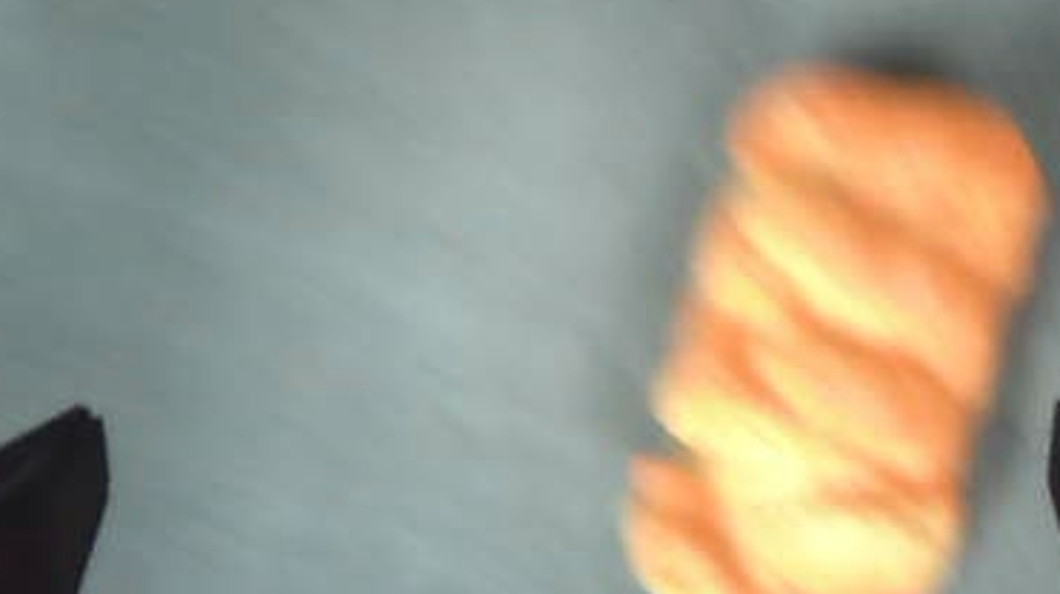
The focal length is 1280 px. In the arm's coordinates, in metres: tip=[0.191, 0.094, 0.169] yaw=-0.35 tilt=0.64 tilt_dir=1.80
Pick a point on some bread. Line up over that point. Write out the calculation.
Bread: at (841, 364)
Going straight down, the gripper lands at: (817, 395)
Gap right in the image ~ 0.004 m
Gap up in the image ~ 0.006 m
Image right, in the arm's axes = (cos(yaw), sin(yaw)) = (cos(-0.35), sin(-0.35)) = (0.939, -0.343)
Image up, in the arm's axes = (-sin(yaw), cos(yaw)) = (0.343, 0.939)
Move = gap right * image right + gap up * image up = 0.004 * (0.939, -0.343) + 0.006 * (0.343, 0.939) = (0.006, 0.004) m
Goal = tip + move = (0.191, 0.094) + (0.006, 0.004) = (0.197, 0.098) m
Distance to move = sqrt(0.006**2 + 0.004**2) = 0.007 m
Lined up to begin with (within 0.02 m)? 0.007 < 0.02, so yes
